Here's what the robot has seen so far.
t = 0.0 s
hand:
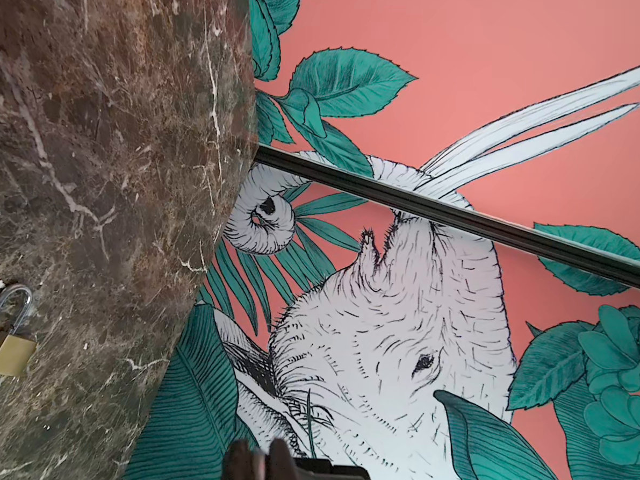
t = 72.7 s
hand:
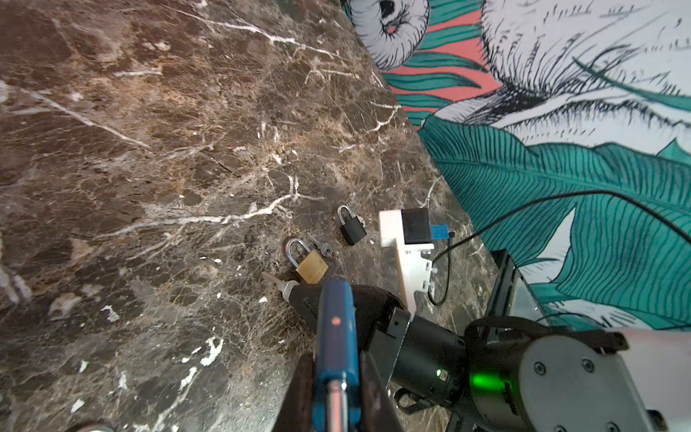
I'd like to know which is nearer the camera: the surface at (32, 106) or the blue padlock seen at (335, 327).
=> blue padlock seen at (335, 327)
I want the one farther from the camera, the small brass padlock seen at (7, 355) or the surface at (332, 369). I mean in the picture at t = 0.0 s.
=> surface at (332, 369)
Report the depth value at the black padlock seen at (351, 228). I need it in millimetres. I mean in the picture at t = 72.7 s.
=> 350
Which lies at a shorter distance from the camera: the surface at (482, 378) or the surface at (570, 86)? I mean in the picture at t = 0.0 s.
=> surface at (570, 86)
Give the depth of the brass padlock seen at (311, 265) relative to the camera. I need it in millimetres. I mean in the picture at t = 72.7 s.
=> 291
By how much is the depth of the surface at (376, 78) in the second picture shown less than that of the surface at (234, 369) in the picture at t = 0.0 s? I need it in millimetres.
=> 143
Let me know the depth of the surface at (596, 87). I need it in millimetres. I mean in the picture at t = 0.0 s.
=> 581
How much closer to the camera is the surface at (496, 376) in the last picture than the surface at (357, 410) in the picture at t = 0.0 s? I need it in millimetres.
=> 570
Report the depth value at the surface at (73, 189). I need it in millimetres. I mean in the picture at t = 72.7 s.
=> 193
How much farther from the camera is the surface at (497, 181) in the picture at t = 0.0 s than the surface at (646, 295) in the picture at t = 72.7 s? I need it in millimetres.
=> 232
